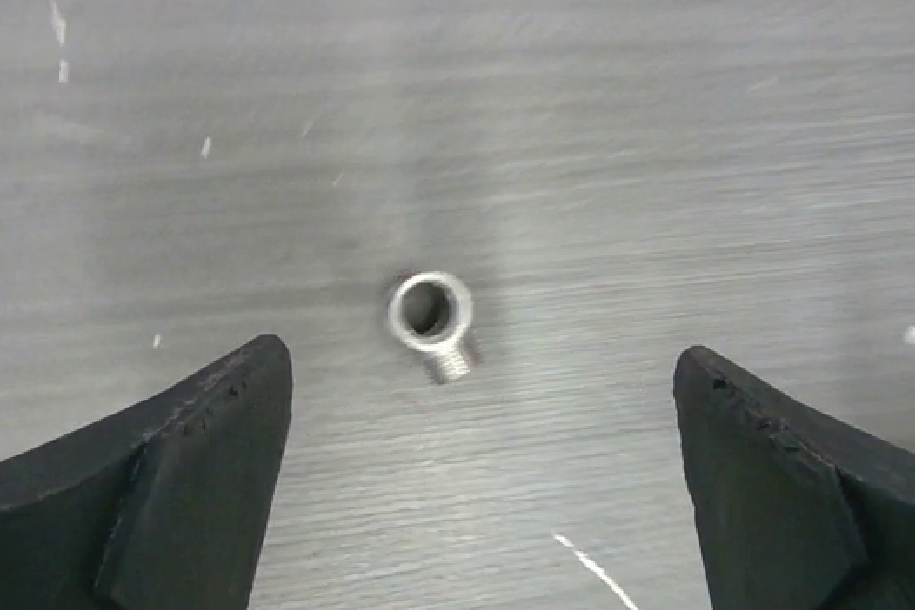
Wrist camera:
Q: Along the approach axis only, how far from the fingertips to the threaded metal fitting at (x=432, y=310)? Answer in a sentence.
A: The fingertips would draw level with the threaded metal fitting at (x=432, y=310) after a forward move of 94 millimetres.
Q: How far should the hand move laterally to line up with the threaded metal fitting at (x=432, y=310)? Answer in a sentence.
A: The horizontal offset in the image from the tool tip to the threaded metal fitting at (x=432, y=310) is 20 millimetres left.
